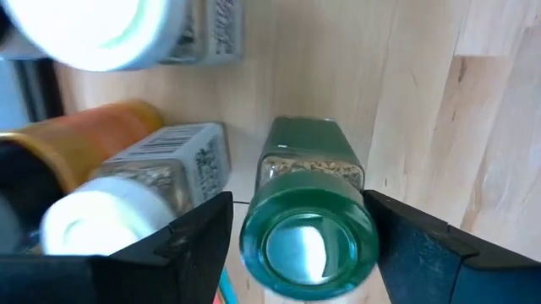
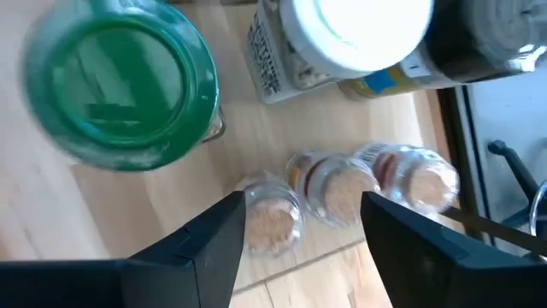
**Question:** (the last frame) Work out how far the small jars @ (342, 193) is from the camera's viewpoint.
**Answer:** 5.6 inches.

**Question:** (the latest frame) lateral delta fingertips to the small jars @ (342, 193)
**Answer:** Around 0.9 inches right.

